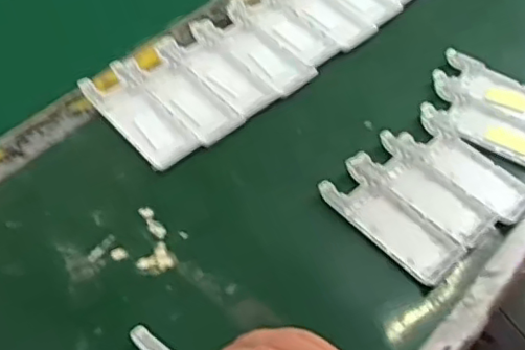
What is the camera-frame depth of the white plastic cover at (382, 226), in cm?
46.5
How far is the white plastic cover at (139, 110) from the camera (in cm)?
50.6
